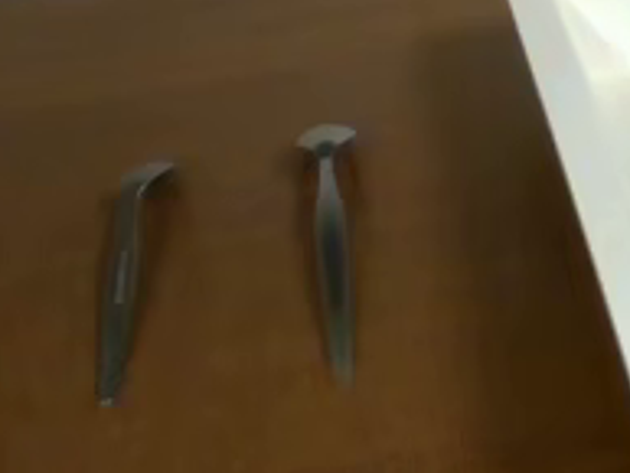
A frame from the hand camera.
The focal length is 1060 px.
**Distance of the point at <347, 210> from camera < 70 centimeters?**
Yes.

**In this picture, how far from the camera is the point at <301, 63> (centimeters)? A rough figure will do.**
Approx. 49 centimeters.

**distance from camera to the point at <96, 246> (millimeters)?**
Approx. 406 millimeters.

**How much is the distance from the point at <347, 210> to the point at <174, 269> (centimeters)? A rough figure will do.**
Approx. 7 centimeters.

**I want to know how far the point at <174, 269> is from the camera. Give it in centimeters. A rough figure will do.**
Approx. 39 centimeters.

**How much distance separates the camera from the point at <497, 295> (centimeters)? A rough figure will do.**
Approx. 35 centimeters.

